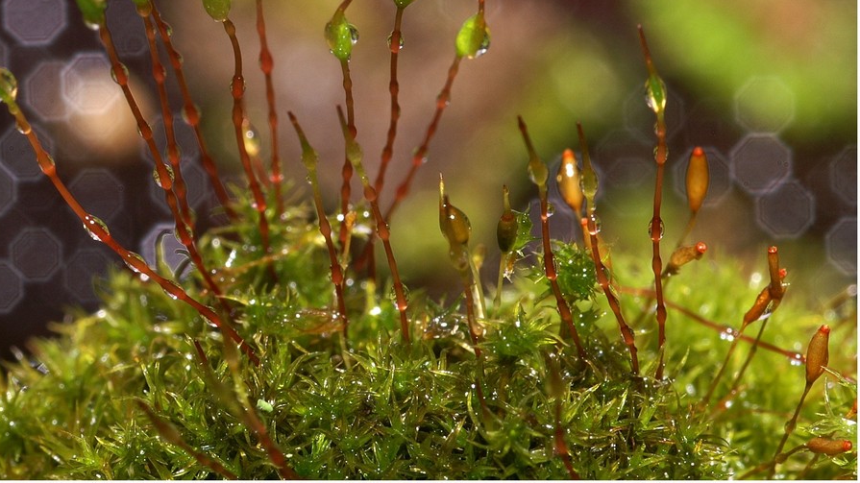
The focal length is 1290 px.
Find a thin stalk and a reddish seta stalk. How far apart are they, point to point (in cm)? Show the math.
Thin stalk: at (140, 120), depth ≈ 3.7 cm
Reddish seta stalk: at (657, 189), depth ≈ 3.6 cm
Difference across the image ≈ 1.5 cm
Depth difference = 3.7 − 3.6 = 0.1 cm
Total distance = √(difference across the image² + depth difference²) = √(1.5² + 0.1²) = 1.5 cm
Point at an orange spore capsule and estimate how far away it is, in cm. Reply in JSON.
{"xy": [570, 181], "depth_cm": 3.7}
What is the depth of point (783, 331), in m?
0.052
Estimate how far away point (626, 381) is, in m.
0.040
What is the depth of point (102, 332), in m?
0.052
